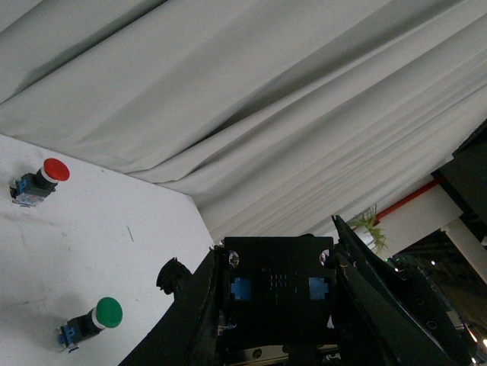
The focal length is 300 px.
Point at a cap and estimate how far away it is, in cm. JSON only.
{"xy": [109, 309], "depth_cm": 36.6}
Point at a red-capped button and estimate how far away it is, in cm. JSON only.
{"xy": [55, 168], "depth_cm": 41.7}
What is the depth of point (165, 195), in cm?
86.4
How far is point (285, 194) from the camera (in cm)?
117.6
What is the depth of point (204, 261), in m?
0.090
